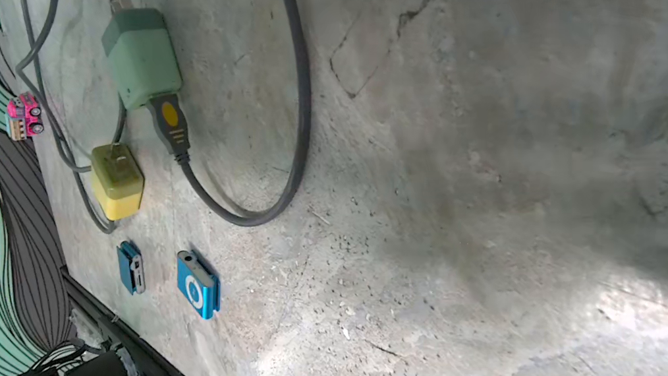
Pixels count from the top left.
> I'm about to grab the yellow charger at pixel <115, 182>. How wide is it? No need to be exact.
Approximately 4 centimeters.
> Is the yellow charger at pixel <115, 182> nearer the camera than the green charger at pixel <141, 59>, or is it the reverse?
The green charger.
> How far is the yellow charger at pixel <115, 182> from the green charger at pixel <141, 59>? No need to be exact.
Approximately 12 centimeters.
